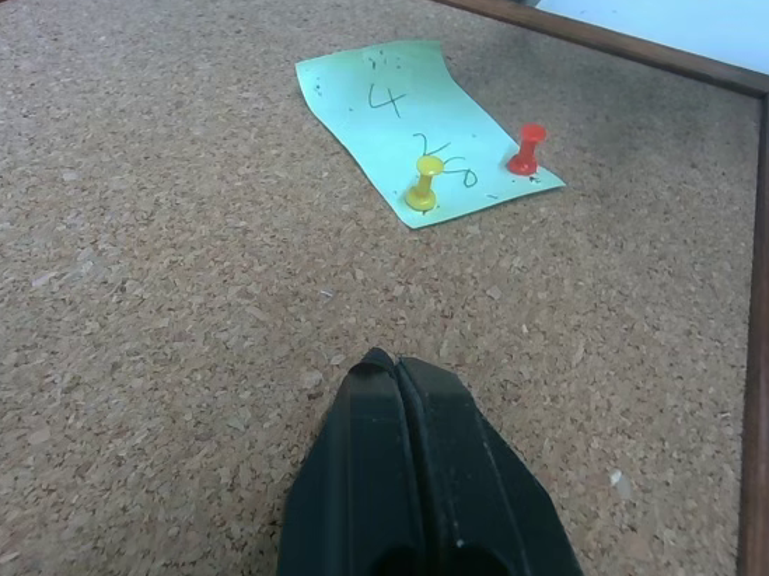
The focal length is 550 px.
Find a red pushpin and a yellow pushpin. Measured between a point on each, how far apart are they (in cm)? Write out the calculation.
Red pushpin: at (524, 147), depth: about 15.1 cm
Yellow pushpin: at (422, 181), depth: about 13.8 cm
Gap across the image: about 3.3 cm
Depth gap = 15.1 - 13.8 = 1.3 cm
Total distance = sqrt(gap across the image^2 + depth gap^2) = sqrt(3.3^2 + 1.3^2) = 3.5 cm
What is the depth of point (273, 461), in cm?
9.4
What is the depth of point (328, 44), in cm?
19.7
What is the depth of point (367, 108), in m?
0.169
